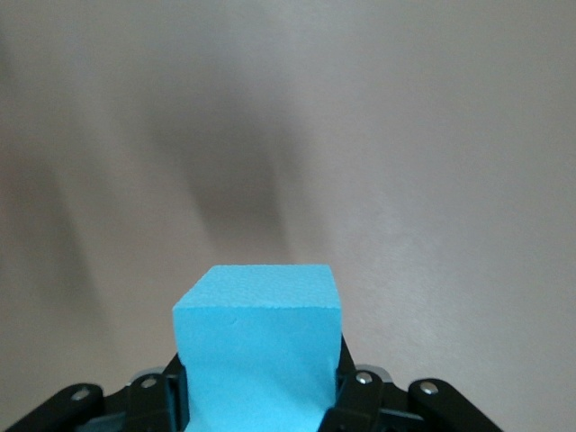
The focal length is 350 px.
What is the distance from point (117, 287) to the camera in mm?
324

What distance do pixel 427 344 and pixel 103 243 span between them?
30.8 cm

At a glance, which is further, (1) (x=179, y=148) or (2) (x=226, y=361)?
(1) (x=179, y=148)

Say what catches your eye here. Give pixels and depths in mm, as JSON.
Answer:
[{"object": "blue block", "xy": [257, 346], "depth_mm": 115}]

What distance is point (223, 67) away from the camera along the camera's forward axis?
30.2 cm

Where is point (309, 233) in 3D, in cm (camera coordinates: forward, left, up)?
(30.6, -1.7, -1.4)

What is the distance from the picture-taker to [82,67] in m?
0.312

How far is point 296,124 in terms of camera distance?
30.0cm

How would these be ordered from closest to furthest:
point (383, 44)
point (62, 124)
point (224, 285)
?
point (224, 285) < point (383, 44) < point (62, 124)

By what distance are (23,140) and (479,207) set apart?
0.414 m

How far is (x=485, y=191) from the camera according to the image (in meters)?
0.292

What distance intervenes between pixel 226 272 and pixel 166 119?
202 mm

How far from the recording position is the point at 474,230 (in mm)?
295

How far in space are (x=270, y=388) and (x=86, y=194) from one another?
283 millimetres

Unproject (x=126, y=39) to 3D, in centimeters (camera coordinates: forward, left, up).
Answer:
(30.7, 14.5, 15.8)

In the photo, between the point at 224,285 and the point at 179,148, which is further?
the point at 179,148

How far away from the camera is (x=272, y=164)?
0.999 ft

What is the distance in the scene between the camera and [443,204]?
295 mm
